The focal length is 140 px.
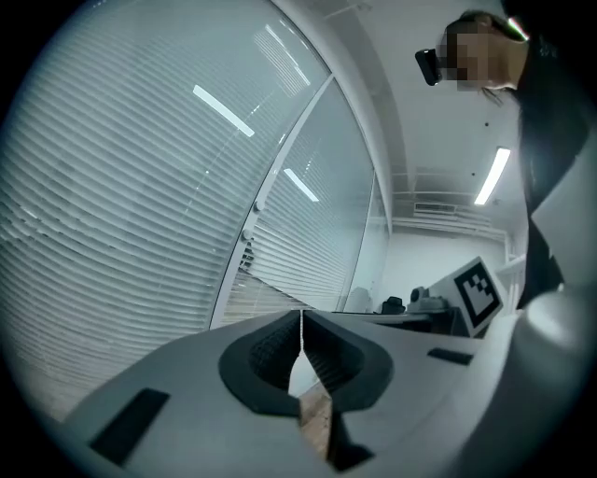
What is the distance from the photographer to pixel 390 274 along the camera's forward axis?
3.272 m

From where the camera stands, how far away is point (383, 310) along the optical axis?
2.949m

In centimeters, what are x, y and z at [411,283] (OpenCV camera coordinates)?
(286.9, 113.8, 295.0)

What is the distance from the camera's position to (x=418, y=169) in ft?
8.354

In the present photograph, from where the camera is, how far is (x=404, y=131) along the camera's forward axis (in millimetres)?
1962

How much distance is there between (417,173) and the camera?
8.674ft

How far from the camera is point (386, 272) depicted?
3338 mm

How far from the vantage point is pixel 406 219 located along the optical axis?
3346mm

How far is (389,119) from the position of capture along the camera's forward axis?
1902 millimetres

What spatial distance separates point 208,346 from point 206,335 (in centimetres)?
1.1

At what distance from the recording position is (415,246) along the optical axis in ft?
10.507

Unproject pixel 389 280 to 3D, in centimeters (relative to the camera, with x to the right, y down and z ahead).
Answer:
(234.6, 108.9, 323.2)

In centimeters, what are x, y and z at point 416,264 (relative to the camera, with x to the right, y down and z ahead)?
(307.5, 68.0, 304.7)

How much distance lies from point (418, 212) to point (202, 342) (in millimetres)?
4635
